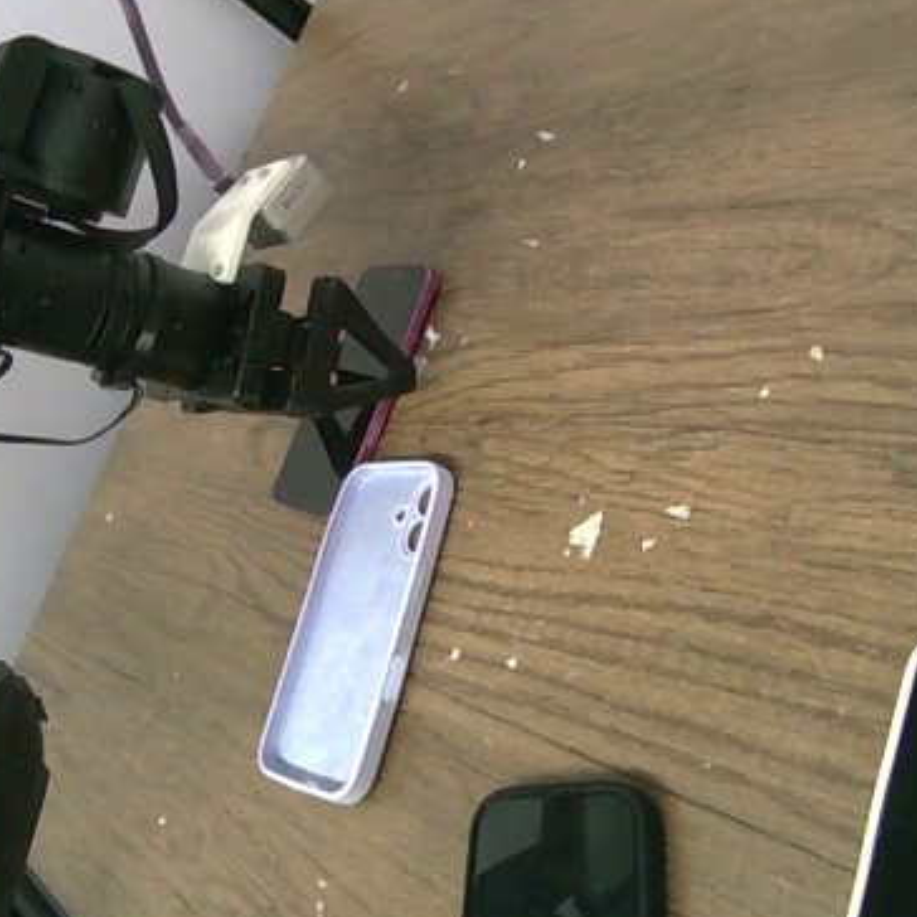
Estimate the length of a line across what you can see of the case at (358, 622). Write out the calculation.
Real span ≈ 15.3 cm
Edges: (308, 792), (407, 461)
Span in pixels = √((407 - 308)² + (792 - 461)²) = 345 px
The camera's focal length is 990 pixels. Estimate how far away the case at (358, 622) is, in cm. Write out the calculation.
Distance = focal length · real span / span in pixels = 990 · 15.3 / 345 = 43.9 cm
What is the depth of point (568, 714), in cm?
35.7
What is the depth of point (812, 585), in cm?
31.2
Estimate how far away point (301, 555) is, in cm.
51.7
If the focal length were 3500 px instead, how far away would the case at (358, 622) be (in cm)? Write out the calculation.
Distance = focal length · real span / span in pixels = 3500 · 15.3 / 345 = 155.2 cm
